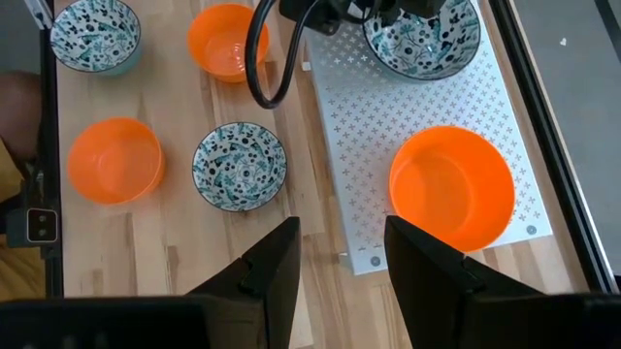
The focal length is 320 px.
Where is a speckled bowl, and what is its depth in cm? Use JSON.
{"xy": [425, 47], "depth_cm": 35.9}
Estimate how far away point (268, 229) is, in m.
0.450
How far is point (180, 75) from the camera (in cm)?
49.1
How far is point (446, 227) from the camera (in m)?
0.316
